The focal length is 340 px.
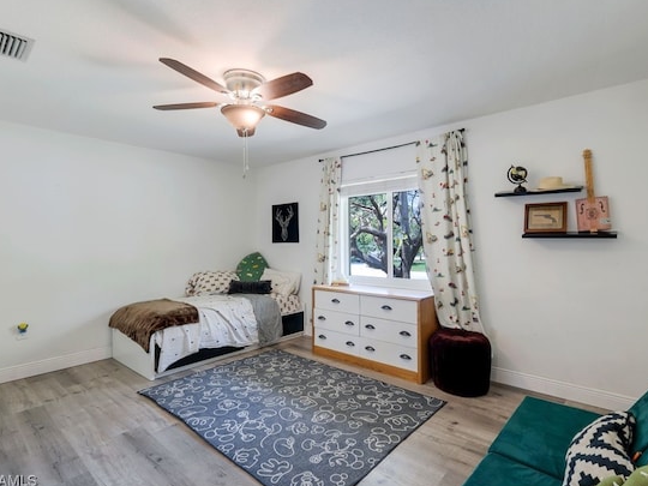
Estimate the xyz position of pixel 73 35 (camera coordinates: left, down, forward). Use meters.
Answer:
(1.39, -1.16, 1.94)

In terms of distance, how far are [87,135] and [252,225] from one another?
2363 mm

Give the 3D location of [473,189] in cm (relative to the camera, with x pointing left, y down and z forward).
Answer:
(-143, -52, 318)

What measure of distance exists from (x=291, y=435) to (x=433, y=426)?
1.00 m

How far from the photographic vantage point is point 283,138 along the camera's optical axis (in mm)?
3822

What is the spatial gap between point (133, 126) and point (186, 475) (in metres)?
3.10

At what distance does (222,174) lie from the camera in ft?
16.5

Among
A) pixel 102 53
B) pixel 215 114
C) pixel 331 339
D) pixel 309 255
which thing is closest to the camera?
pixel 102 53

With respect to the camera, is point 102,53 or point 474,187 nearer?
point 102,53

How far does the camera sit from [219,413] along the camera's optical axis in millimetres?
2634

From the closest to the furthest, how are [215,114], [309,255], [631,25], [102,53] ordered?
[631,25] → [102,53] → [215,114] → [309,255]

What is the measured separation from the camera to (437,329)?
10.9ft

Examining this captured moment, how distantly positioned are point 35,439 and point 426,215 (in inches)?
139

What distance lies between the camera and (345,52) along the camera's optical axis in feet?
6.78

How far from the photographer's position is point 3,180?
11.1 feet

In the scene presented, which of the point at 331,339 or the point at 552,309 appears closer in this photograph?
the point at 552,309

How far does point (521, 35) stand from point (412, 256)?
7.62 feet

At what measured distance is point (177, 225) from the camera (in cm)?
457

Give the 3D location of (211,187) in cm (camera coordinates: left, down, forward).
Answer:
(159, -79, 492)

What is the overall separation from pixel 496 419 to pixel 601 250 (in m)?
1.53

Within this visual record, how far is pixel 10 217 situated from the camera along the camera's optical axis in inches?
134

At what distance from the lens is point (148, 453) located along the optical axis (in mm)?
2190
